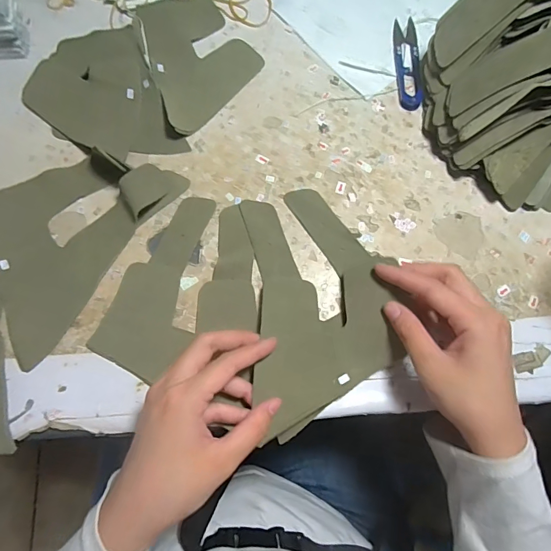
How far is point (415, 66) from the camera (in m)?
0.383
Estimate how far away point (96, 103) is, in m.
0.350
